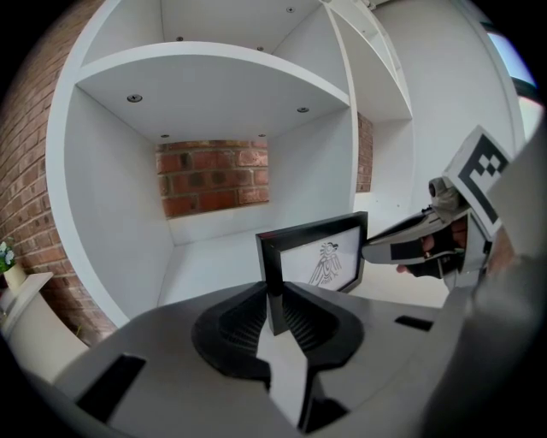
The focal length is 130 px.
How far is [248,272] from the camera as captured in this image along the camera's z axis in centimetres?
19.5

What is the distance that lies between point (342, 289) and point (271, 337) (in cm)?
11.0

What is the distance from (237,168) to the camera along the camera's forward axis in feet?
1.22

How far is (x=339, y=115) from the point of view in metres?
0.13

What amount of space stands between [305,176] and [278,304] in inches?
7.41

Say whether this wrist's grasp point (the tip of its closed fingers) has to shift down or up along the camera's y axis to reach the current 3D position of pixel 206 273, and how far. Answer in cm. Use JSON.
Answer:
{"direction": "down", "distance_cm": 3.7}

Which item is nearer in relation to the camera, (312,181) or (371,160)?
(312,181)

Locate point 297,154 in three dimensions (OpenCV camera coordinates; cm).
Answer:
(4.3, -11.3, 21.4)

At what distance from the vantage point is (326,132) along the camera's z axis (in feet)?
0.49

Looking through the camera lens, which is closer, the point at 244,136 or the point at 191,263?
the point at 191,263

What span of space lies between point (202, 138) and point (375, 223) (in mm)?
580

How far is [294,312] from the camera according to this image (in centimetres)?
8.8

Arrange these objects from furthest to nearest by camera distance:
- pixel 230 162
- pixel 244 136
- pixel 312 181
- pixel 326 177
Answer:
pixel 230 162 > pixel 244 136 > pixel 312 181 > pixel 326 177

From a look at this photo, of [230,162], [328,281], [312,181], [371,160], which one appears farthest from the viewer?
[371,160]

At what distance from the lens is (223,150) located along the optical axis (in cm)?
33.9

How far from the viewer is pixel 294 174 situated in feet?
0.76

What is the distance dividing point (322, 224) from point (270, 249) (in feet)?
0.20

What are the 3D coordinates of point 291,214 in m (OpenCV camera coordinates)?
(0.039, -0.008, 0.264)

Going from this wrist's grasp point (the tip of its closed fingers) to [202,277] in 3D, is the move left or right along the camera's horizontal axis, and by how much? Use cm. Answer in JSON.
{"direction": "left", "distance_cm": 11.8}

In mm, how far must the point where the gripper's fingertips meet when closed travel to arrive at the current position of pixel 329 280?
71

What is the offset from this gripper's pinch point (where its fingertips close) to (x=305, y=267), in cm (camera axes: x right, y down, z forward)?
(2.5, -0.4, 1.2)

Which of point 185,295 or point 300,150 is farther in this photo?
point 300,150

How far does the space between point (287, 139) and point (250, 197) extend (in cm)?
23.3

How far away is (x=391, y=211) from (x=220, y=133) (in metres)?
0.82

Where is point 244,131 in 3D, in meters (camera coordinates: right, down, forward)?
(-0.054, -0.164, 0.214)

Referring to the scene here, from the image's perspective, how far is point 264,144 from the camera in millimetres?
391

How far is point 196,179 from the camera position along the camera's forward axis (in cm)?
32.4
